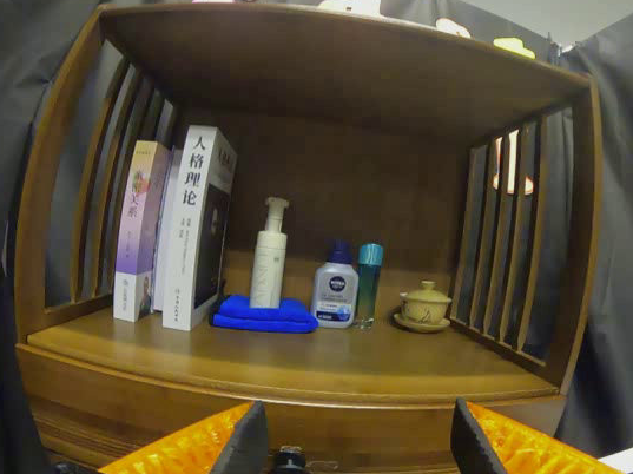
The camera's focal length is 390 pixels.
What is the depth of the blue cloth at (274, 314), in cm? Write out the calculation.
Actual size ≈ 12.8 cm
Edge pixels: (216, 310), (315, 317)
Apparent size = √((315 - 216)² + (317 - 310)²) = 99 px
Distance from the camera = focal length · actual size / apparent size = 390 · 12.8 / 99 = 50.4 cm
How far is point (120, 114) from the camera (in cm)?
38.7
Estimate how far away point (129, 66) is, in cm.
36.6
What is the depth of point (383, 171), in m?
0.674
